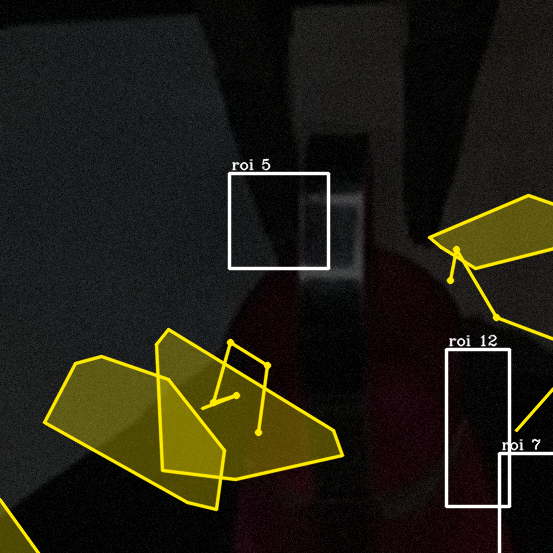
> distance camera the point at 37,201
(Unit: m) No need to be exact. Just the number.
0.26
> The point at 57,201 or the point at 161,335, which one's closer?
point at 161,335
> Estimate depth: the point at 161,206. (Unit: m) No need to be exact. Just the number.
0.25
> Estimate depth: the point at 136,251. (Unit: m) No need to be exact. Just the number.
0.24
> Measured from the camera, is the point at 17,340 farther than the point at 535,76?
No
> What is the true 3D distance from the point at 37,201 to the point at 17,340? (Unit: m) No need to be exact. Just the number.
0.05
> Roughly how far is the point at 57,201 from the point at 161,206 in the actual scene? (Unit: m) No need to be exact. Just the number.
0.04
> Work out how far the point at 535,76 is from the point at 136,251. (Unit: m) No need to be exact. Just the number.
0.15
